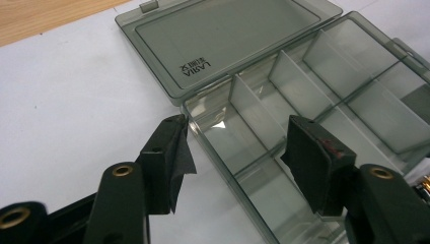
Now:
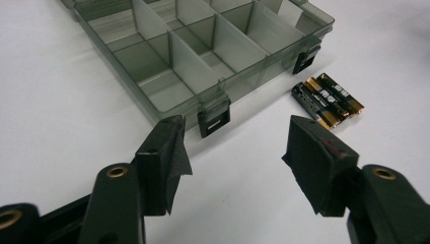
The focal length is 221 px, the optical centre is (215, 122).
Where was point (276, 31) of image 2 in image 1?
[394, 116]
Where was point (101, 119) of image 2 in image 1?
[209, 224]
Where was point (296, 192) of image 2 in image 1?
out of view
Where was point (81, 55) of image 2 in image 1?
hidden
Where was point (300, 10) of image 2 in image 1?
[422, 81]
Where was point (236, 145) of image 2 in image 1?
out of view
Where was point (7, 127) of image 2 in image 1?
hidden
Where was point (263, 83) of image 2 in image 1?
hidden
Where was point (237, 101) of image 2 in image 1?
hidden
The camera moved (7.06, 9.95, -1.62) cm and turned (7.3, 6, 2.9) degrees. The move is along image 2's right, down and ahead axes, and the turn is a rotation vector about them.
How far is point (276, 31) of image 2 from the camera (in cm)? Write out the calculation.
In image 1: (394, 116)
Lens distortion: small
Without the rotation = (394, 116) rotated by (-7.3, -6, -2.9) degrees = (359, 136)
Disparity in y = 136 - 31 = 105 px
Pixels from centre = 136 - 122 = 14 px
Depth = (focal length * move down - pixels from centre * move ahead) / disparity = (221 * 9.95 - 14 * (-1.62)) / 105 = (2198.95 - (-22.68)) / 105 = 2221.63 / 105 = 21.2 cm
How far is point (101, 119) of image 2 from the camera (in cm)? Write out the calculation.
In image 1: (209, 224)
Lens distortion: small
Without the rotation = (209, 224) rotated by (-7.3, -6, -2.9) degrees = (191, 262)
Disparity in y = 262 - 119 = 143 px
Pixels from centre = 262 - 122 = 140 px
Depth = (focal length * move down - pixels from centre * move ahead) / disparity = (221 * 9.95 - 140 * (-1.62)) / 143 = (2198.95 - (-226.8)) / 143 = 2425.75 / 143 = 17.0 cm
